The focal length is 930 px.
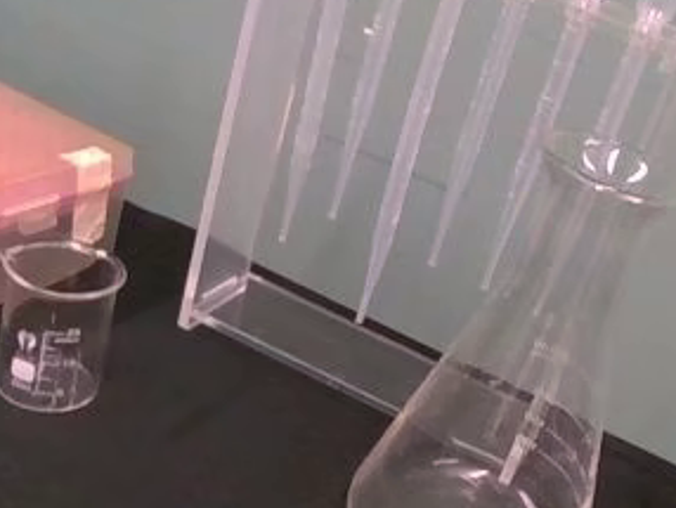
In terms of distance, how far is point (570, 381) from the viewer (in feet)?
0.959

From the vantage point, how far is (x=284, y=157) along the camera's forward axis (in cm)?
42.7

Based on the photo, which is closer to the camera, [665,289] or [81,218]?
[81,218]

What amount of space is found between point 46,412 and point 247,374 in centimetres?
7.8

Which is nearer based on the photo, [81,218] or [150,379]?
[150,379]

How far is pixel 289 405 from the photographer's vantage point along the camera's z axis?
374mm

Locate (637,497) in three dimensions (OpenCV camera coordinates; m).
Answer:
(0.124, 0.102, 0.371)

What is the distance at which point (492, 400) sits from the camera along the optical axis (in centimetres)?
31.0

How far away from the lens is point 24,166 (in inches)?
15.03

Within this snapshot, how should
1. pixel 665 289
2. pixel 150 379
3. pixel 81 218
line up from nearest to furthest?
1. pixel 150 379
2. pixel 81 218
3. pixel 665 289

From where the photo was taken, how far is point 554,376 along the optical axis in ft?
0.959

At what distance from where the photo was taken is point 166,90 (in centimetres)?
78.3

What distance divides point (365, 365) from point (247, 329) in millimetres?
53

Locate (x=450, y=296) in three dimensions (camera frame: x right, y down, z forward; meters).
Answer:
(0.084, 0.032, 0.689)

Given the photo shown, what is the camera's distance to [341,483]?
1.116 ft

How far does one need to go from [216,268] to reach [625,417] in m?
0.393

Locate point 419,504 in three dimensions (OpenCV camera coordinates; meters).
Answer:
(0.029, 0.089, 0.326)

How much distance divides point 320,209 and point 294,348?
11.84 inches

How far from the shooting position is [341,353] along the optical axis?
1.333ft

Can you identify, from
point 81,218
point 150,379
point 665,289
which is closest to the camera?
point 150,379

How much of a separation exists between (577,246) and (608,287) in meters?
0.019

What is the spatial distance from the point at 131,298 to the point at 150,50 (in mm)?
411
